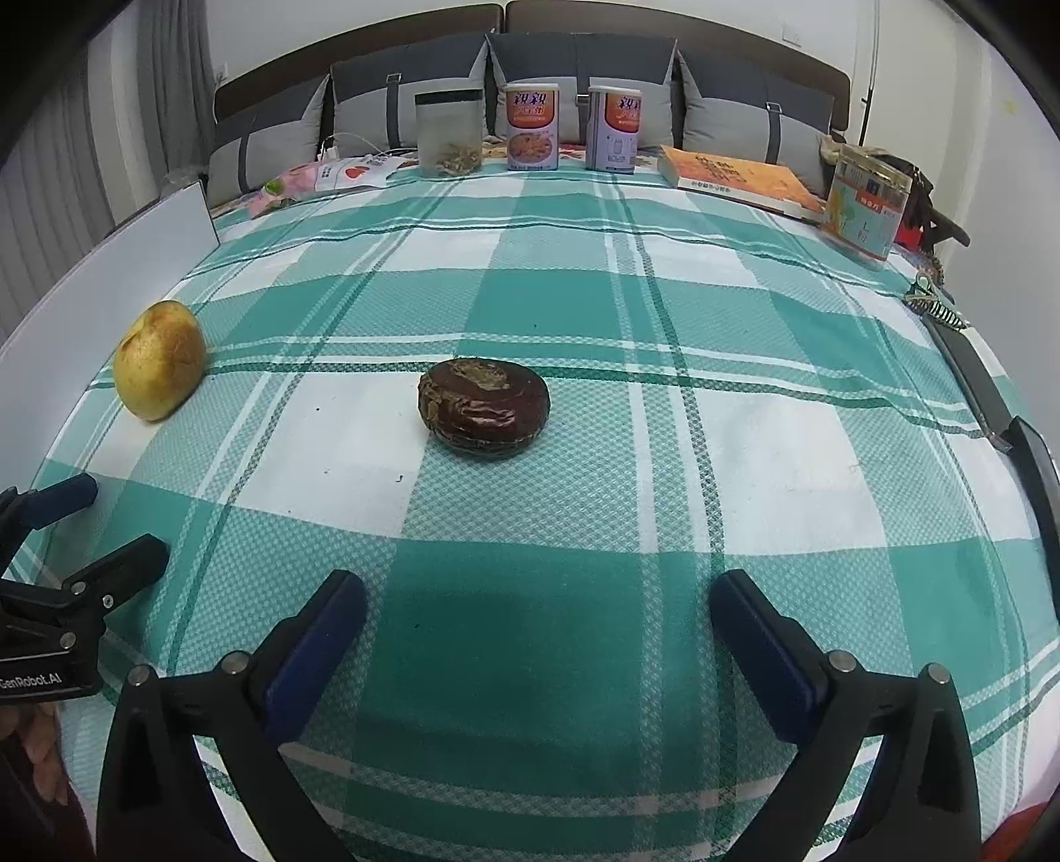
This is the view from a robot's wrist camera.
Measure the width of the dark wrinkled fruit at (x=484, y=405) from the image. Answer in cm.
4.4

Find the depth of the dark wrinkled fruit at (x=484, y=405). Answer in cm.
12.6

